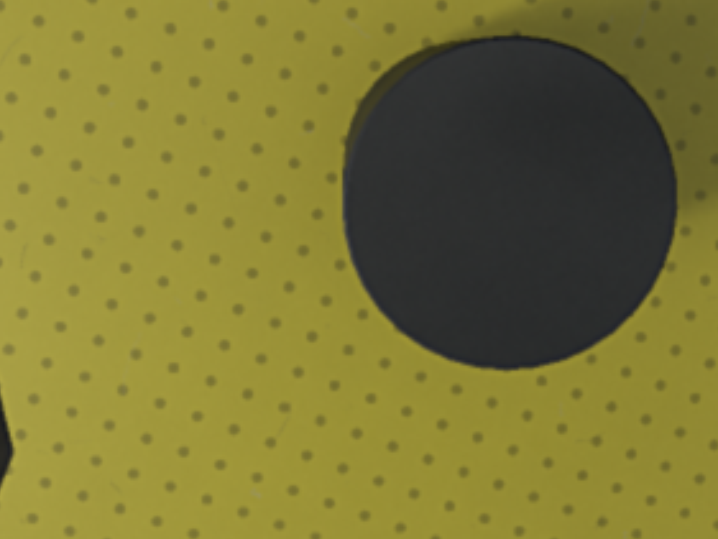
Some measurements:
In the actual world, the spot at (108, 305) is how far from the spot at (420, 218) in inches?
3.7 inches.
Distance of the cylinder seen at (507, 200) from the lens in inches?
6.9 inches.
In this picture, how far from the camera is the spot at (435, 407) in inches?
9.9 inches.
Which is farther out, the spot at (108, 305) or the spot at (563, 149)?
The spot at (108, 305).
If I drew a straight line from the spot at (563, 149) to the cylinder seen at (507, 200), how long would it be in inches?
0.4 inches.
